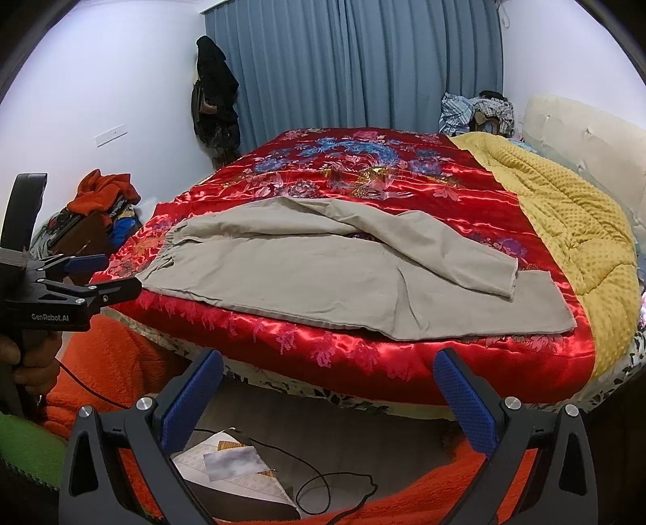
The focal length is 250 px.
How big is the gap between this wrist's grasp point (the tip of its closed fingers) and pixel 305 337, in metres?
0.214

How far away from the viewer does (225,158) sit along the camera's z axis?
94.89 inches

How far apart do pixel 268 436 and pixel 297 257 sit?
55.7cm

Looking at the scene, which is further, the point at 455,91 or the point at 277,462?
the point at 455,91

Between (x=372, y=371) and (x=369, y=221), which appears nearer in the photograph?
(x=372, y=371)

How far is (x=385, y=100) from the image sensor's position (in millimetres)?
1900

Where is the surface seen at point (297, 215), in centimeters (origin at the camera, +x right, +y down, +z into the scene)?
(-6.8, -13.9, 56.3)

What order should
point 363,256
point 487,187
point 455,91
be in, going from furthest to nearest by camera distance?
point 455,91
point 487,187
point 363,256

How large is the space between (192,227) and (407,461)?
2.819 feet

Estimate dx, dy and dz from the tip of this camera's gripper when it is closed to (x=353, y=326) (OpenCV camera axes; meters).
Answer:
(0.035, 0.033, 0.205)

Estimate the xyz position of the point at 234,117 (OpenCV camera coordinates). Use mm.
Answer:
(-957, -1638, 2067)

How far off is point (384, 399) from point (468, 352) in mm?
134

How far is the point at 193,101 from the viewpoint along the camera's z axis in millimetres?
1763

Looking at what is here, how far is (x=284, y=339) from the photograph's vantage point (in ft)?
1.104

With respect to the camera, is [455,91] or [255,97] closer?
[455,91]

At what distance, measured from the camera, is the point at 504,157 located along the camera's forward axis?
850 millimetres

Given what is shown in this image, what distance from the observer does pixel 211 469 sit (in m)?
0.201

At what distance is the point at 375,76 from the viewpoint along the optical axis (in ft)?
5.725

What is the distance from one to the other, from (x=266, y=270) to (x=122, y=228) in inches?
61.44

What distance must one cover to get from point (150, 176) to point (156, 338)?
6.265 ft

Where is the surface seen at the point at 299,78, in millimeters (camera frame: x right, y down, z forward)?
(-267, -1955, 1887)

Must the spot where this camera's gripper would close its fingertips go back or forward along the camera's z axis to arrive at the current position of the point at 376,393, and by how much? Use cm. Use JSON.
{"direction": "forward", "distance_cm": 18.6}

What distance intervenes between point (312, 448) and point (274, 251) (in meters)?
0.561

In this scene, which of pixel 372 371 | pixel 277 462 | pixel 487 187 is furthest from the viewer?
pixel 487 187

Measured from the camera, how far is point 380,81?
176.9 cm

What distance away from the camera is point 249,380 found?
511mm

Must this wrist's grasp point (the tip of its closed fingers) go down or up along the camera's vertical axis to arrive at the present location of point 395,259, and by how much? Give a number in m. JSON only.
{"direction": "up", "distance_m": 0.066}
